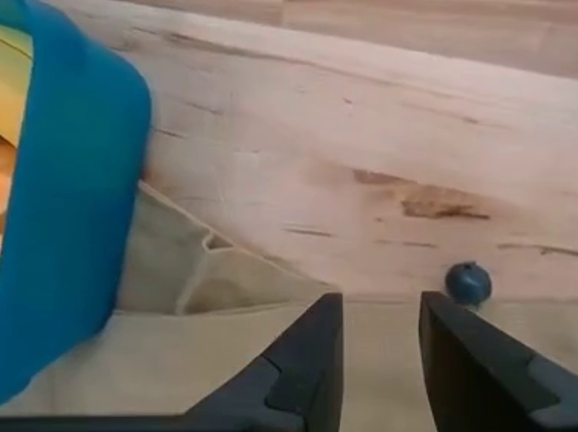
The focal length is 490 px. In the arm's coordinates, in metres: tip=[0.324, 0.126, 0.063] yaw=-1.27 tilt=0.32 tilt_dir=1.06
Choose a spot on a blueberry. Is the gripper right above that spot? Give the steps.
Blueberry: at (468, 278)
Where the gripper would land: (415, 254)
Gap right in the image ≈ 0.019 m
Gap up in the image ≈ -0.005 m
Image right, in the arm's axes = (cos(yaw), sin(yaw)) = (cos(-1.27), sin(-1.27)) = (0.296, -0.955)
Image up, in the arm's axes = (-sin(yaw), cos(yaw)) = (0.955, 0.296)
Move = gap right × image right + gap up × image up = 0.019 × (0.296, -0.955) + (-0.005) × (0.955, 0.296) = (0.001, -0.020) m
Goal = tip + move = (0.324, 0.126) + (0.001, -0.020) = (0.325, 0.106) m
Distance to move = √(0.001² + (-0.020)²) = 0.02002 m
Lined up (within 0.02 m)? 0.02002 ≥ 0.02, so no
